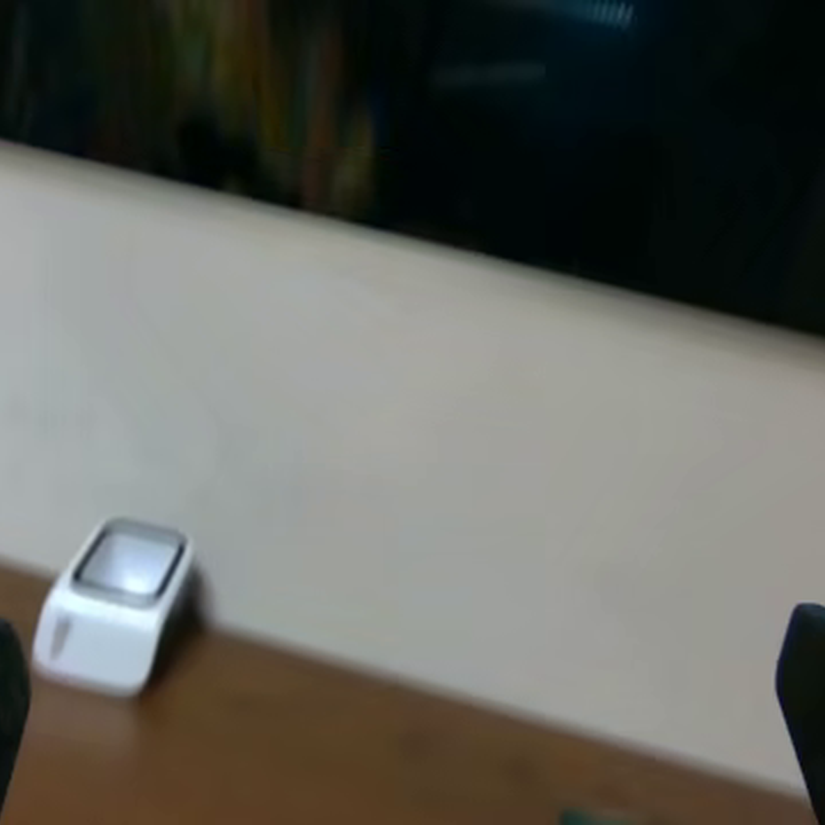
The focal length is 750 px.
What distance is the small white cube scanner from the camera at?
570mm
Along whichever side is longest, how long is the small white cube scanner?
138mm
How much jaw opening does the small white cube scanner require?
92mm
